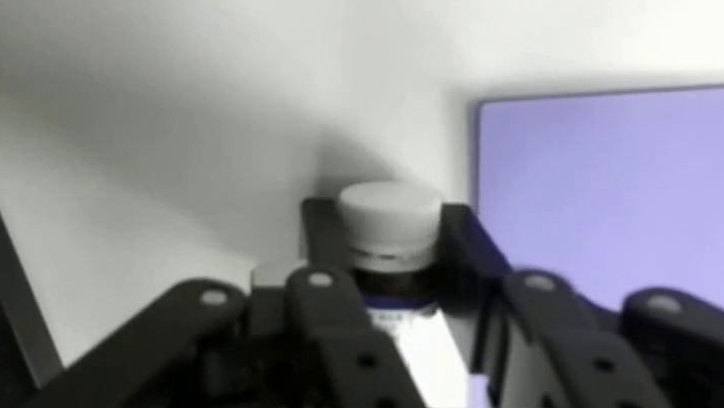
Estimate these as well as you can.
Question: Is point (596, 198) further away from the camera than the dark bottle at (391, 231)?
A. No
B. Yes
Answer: B

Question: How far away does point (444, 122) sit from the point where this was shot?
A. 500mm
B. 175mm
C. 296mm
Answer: B

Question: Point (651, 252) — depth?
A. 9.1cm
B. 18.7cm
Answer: B

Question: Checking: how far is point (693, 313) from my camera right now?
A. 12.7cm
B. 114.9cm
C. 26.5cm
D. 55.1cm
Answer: A

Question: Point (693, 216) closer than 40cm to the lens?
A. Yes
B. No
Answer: A

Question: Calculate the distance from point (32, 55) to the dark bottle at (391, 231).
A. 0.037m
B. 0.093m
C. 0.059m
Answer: B

